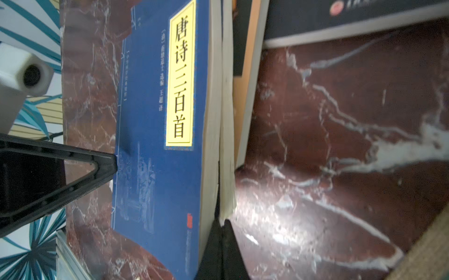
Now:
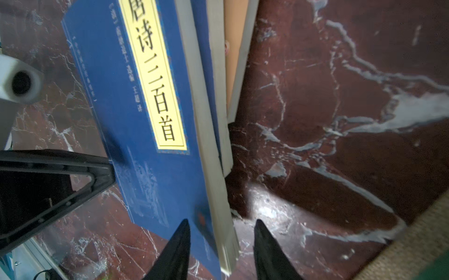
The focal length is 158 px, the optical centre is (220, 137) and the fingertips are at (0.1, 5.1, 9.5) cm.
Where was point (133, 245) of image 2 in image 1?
[162, 267]
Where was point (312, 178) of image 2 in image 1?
[315, 210]
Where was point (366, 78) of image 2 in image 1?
[349, 128]
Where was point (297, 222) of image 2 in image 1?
[307, 249]
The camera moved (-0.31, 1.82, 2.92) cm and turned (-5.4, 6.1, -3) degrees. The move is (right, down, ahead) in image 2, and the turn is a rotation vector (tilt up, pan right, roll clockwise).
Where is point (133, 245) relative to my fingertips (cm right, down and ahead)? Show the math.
In image 1: (162, 267)
Lens distortion: small
With the camera's turn undone = (162, 267) rotated by (5.4, -6.1, 3) degrees = (141, 246)
Parallax in x = 141 - 133 = 8 px, too small to triangulate
Depth by eye ≈ 19.7 cm
Right of the camera ≈ -10.9 cm
Down from the camera ≈ 12.6 cm
Offset = (right, down, depth) - fingertips = (-10.9, 12.6, 19.7) - (0.1, 5.1, 9.5) = (-11.0, 7.5, 10.2) cm
Between the fingers? no
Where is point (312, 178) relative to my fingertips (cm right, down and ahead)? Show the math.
In image 1: (315, 210)
Lens distortion: small
With the camera's turn undone = (315, 210) rotated by (5.4, -6.1, 3) degrees = (287, 193)
Parallax in x = 287 - 312 = -25 px
Pixels from centre = 287 - 220 = 67 px
Depth = (focal length × move right - pixels from centre × move ahead) / parallax = (158 × (-0.31) - 67 × 2.92) / (-25) = (-48.98 - 195.64) / (-25) = -244.62 / (-25) = 9.8 cm
Right of the camera = (x - centre x) × depth / focal length = (312 - 220) × 9.8 / 158 = 5.7 cm
Down from the camera = (y - centre y) × depth / focal length = (178 - 137) × 9.8 / 158 = 2.5 cm
Offset = (right, down, depth) - fingertips = (5.7, 2.5, 9.8) - (0.1, 5.1, 9.5) = (5.6, -2.6, 0.3) cm
Between the fingers? no
